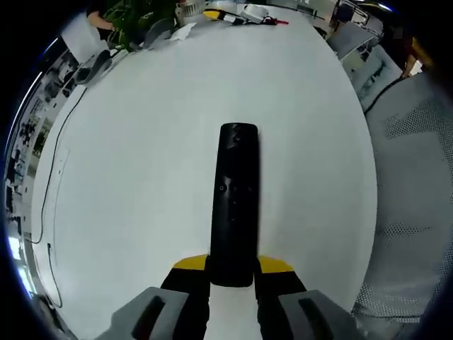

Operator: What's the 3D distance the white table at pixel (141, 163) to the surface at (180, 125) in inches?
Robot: roughly 2.5 in
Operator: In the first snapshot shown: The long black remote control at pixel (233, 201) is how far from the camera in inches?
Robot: roughly 4.6 in
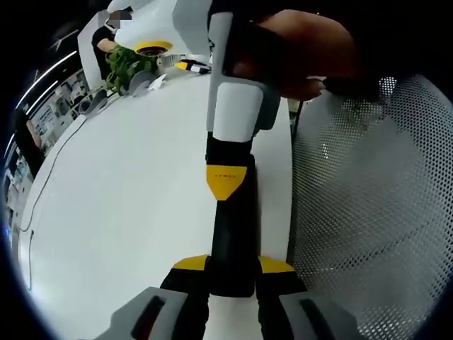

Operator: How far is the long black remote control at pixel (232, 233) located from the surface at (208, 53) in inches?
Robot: roughly 27.0 in
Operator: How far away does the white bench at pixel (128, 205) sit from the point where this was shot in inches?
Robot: roughly 6.0 in
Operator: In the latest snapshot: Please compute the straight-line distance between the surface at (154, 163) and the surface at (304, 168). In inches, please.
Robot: roughly 8.0 in
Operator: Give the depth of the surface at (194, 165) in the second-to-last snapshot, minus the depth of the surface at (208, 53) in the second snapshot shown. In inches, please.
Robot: -12.2 in
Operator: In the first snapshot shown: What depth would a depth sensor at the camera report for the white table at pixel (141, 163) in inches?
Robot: roughly 6.0 in
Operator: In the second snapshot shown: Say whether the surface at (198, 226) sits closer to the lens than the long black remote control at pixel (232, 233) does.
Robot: no
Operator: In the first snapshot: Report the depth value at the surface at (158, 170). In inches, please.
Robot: roughly 5.8 in
